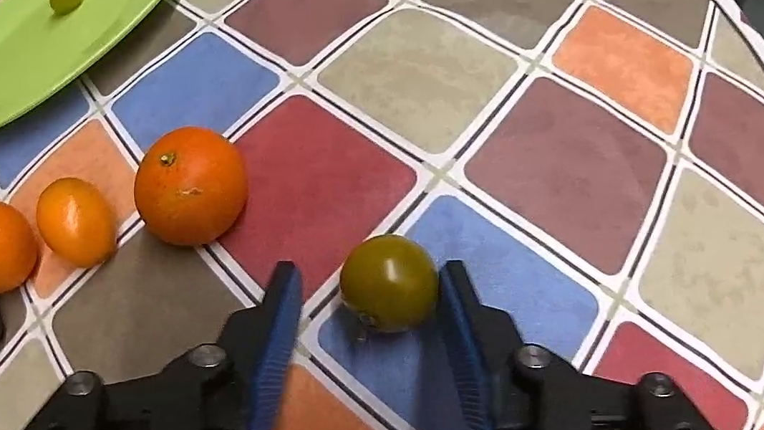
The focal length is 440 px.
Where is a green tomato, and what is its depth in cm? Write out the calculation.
Location: (388, 279)
Edge pixels: (340, 283), (437, 283)
Apparent size = 437 − 340 = 97 px
Physical size ≈ 2.6 cm
Depth = focal length × physical size ÷ apparent size = 440 × 2.6 ÷ 97 = 11.8 cm
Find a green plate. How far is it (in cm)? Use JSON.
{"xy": [22, 52], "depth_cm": 23.3}
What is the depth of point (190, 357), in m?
0.075
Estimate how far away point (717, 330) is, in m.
0.109
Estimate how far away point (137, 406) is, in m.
0.065
